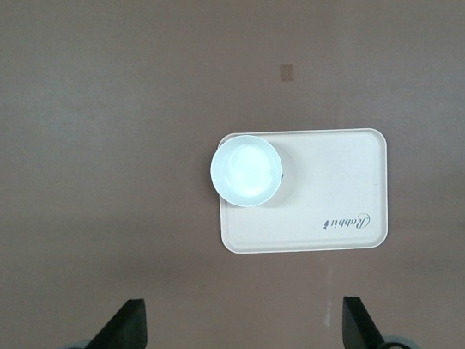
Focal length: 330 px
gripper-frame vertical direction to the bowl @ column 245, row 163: up
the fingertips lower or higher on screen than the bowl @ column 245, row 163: lower
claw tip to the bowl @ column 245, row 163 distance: 43.2 cm
